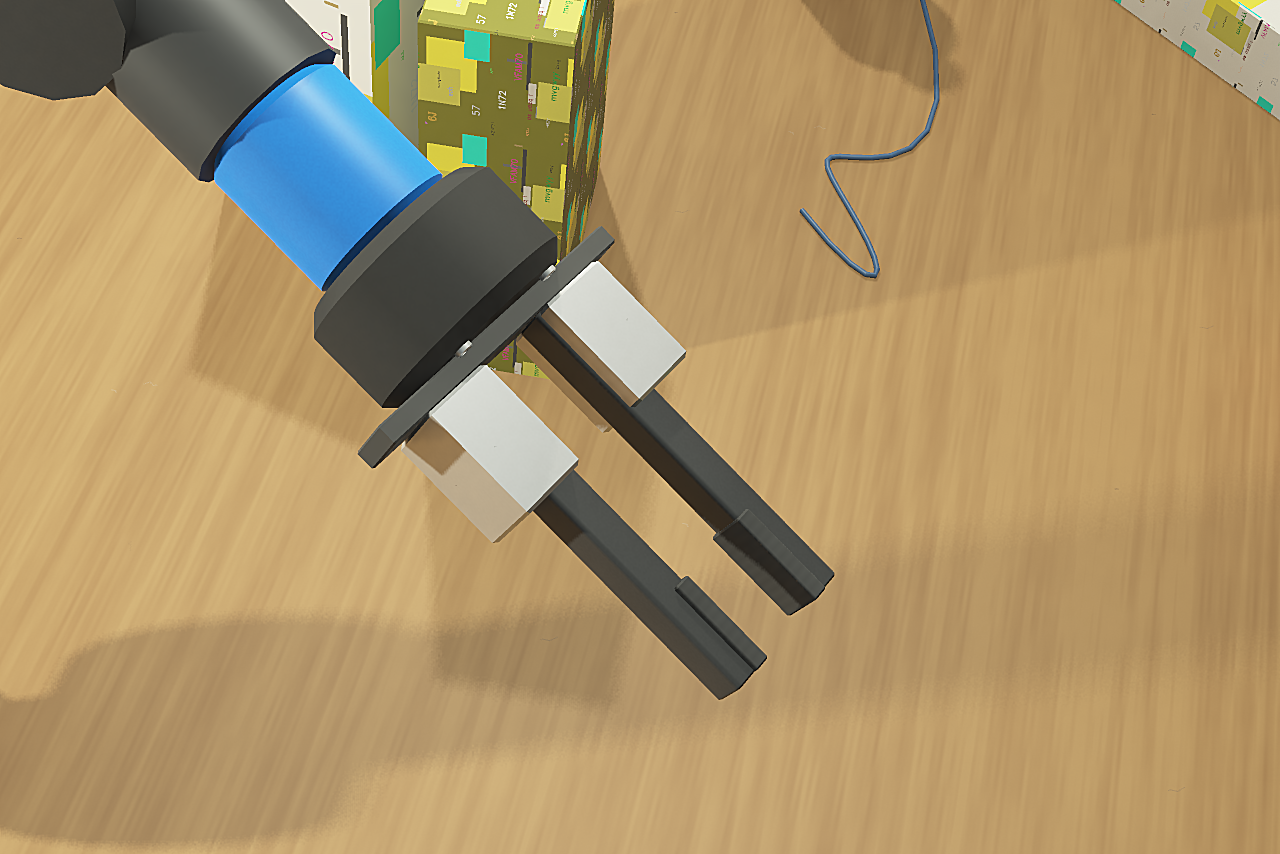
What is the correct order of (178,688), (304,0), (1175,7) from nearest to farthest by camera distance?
(178,688) < (304,0) < (1175,7)

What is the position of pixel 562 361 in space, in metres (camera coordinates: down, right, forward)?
(-0.017, -0.020, 0.525)

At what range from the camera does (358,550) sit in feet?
2.97

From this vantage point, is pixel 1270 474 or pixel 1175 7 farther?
pixel 1175 7

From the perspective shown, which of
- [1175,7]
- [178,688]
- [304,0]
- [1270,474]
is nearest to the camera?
[178,688]

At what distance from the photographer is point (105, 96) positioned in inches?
42.49

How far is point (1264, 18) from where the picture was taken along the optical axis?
112.2cm

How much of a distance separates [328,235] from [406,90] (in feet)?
1.61

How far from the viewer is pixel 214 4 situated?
494mm

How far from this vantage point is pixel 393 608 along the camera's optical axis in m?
0.89

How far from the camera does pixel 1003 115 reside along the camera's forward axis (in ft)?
3.70

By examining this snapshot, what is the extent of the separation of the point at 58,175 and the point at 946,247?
1.520 feet

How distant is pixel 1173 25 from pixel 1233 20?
4.4cm

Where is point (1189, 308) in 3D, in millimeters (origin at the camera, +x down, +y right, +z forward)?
(-62, 285, 1045)

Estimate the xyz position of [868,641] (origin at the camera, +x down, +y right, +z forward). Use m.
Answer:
(0.096, 0.102, 0.898)

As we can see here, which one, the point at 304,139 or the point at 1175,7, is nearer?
the point at 304,139

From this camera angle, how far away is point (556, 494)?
0.50 meters

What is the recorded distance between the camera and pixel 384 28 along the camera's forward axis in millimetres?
921

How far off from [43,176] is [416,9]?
0.23m

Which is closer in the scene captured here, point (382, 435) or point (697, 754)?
point (382, 435)

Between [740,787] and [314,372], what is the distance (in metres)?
0.29

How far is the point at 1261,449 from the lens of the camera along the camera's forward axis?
3.241 ft

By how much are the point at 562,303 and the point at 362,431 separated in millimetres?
447
